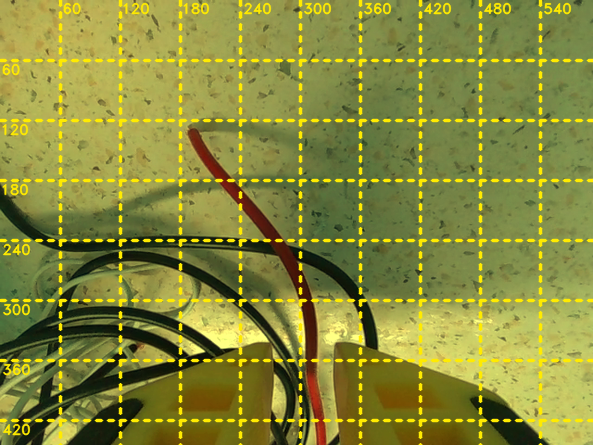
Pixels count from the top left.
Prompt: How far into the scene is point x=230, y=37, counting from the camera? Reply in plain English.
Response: I'd estimate 9.9cm.

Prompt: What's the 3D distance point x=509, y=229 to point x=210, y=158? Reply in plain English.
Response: Straight line: 8.8cm.

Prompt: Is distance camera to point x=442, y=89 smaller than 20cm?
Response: Yes.

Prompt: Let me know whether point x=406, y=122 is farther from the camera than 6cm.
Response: Yes.

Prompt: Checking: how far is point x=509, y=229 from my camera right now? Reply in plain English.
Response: Maybe 10.1cm.

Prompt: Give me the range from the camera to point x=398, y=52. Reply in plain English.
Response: 9.5cm or so.

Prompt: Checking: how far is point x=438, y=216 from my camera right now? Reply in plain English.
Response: Looks like 10.3cm.

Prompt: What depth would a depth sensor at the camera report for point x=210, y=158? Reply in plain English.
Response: I'd estimate 10.7cm.

